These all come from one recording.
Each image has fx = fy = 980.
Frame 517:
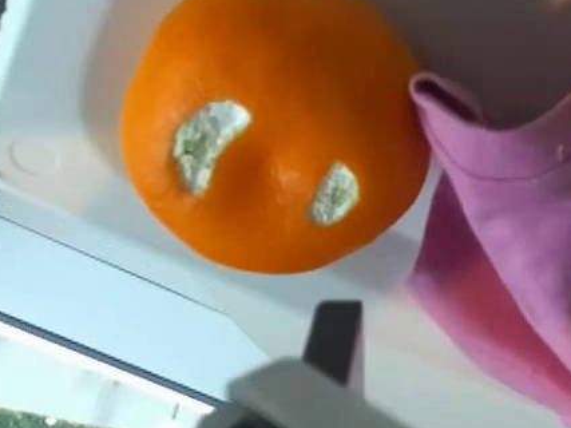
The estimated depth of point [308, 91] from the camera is 221mm.
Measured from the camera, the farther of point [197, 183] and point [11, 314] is point [11, 314].
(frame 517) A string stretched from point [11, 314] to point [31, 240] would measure 144mm.
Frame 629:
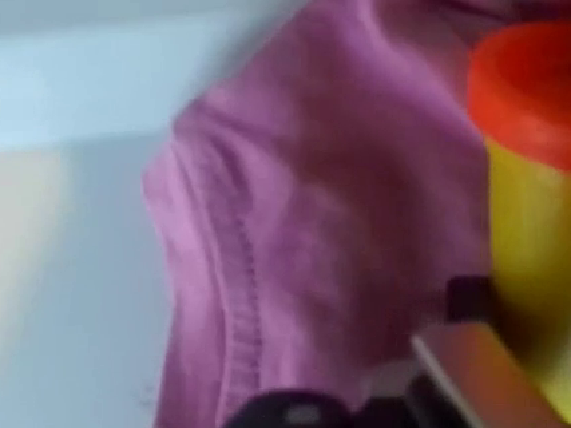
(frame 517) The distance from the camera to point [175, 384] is 1550mm.
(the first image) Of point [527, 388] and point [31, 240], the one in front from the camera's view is point [527, 388].
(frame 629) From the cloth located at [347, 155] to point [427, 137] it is 15mm.
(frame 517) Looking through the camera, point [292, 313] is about 319mm away.
